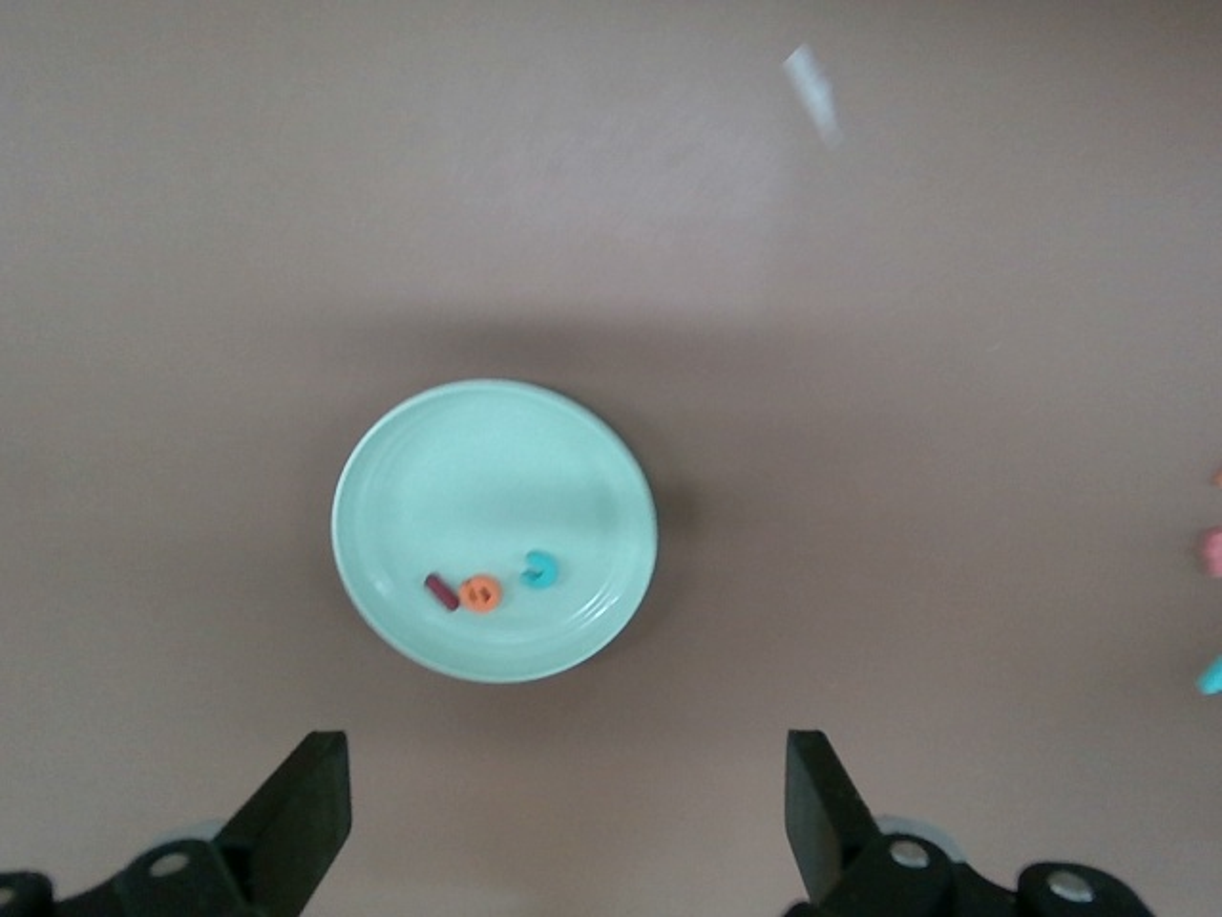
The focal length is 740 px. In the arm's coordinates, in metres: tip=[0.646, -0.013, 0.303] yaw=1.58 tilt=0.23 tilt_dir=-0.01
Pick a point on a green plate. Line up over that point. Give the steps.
Green plate: pixel (476, 461)
Where the gripper would land: (601, 410)
Gap right in the picture ≈ -0.078 m
Gap up in the picture ≈ -0.029 m
Picture right, in the arm's axes = (cos(yaw), sin(yaw)) = (cos(1.58), sin(1.58)) = (-0.009, 1.000)
Picture up, in the arm's axes = (-sin(yaw), cos(yaw)) = (-1.000, -0.009)
Move = gap right * picture right + gap up * picture up = -0.078 * (-0.009, 1.000) + (-0.029) * (-1.000, -0.009) = (0.030, -0.078) m
New position = tip + move = (0.646, -0.013) + (0.030, -0.078) = (0.676, -0.091) m
Distance to move = sqrt(0.030^2 + (-0.078)^2) = 0.084 m
Lined up already (within 0.02 m)? 0.084 >= 0.02, so no
